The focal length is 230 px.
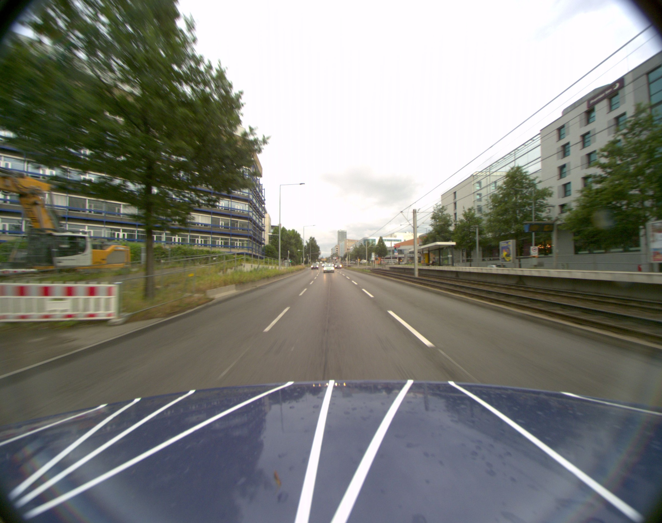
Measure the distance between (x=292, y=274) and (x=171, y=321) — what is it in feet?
79.9

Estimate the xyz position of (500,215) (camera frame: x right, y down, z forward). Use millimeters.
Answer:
(24739, -7136, 34207)

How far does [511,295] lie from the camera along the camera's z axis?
11.8 meters

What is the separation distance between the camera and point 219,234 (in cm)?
4532

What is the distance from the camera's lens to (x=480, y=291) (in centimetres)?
1247

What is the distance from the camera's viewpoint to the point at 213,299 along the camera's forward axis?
1001 cm

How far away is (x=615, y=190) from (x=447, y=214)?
121ft

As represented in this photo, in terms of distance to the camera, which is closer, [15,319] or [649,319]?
[15,319]

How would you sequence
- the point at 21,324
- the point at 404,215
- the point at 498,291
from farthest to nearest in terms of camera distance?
the point at 404,215 → the point at 498,291 → the point at 21,324

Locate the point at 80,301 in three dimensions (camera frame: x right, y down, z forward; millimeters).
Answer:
(-6211, 936, 5744)

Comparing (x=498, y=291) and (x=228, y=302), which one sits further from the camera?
(x=498, y=291)

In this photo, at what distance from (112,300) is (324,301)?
264 inches

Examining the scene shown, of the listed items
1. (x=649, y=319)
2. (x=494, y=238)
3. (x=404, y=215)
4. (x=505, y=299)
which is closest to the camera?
(x=649, y=319)

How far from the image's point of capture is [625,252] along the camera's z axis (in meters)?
28.1

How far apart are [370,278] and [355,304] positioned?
1319 cm

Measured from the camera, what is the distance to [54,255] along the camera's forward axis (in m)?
10.3

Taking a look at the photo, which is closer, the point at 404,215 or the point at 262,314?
the point at 262,314

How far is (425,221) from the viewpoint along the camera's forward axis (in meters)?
25.7

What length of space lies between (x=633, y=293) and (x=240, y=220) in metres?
50.8

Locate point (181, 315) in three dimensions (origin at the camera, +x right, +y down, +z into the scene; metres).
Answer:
(-5.08, 1.72, 7.84)

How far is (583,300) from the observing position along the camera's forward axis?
10346mm

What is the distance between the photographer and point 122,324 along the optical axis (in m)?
6.42

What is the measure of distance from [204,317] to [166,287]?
4.22m
